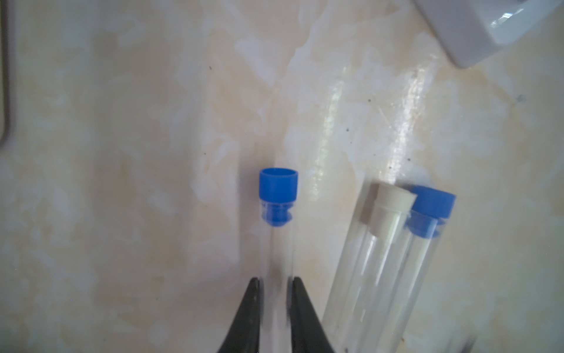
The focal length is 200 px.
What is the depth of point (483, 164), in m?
0.092
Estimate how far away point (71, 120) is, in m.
0.102
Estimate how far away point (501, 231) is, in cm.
9.6
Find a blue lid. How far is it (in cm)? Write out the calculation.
Position in the image: (433, 204)
Endpoints: (427, 215), (435, 189)
Apparent size = √((435 − 427)² + (215 − 189)²) = 27 px
Actual size ≈ 1.1 cm
Distance from the camera = focal length × actual size / apparent size = 200 × 1.1 / 27 = 8.1 cm
